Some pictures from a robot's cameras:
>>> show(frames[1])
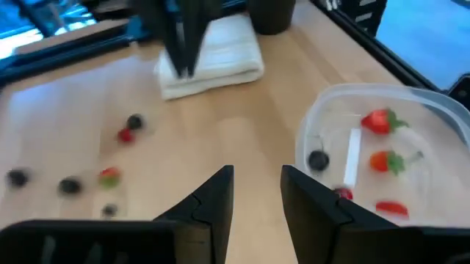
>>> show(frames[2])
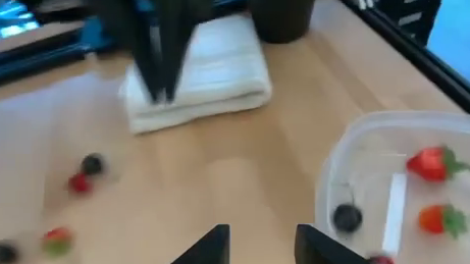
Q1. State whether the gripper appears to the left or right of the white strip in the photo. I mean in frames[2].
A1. Left

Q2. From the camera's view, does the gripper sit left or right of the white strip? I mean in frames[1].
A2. Left

